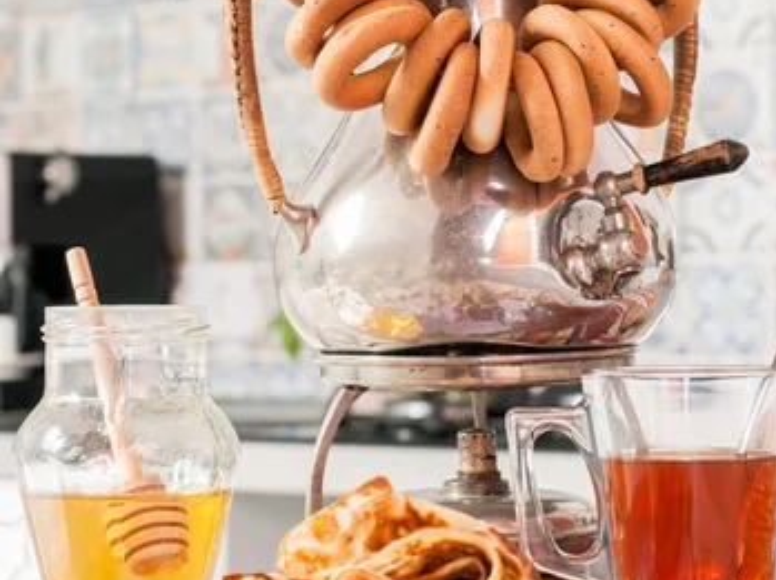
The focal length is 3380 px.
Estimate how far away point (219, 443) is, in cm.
156.6
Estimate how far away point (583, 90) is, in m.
1.562
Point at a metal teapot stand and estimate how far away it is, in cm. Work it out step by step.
Location: (441, 381)
Edge pixels: (327, 407), (634, 350)
Size in the image = sqrt((634 - 327)**2 + (407 - 350)**2) = 312 px
Actual size ~ 14.8 cm
Distance from the camera = focal length * actual size / size in the image = 3380 * 14.8 / 312 = 160.3 cm
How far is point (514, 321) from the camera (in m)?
1.577
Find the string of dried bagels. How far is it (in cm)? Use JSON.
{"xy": [565, 18], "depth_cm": 157.3}
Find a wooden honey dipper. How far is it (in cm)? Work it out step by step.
Location: (130, 514)
Edge pixels: (74, 247), (156, 572)
Size in the image = sqrt((156 - 74)**2 + (572 - 247)**2) = 335 px
Actual size ~ 15.2 cm
Distance from the camera = focal length * actual size / size in the image = 3380 * 15.2 / 335 = 153.4 cm
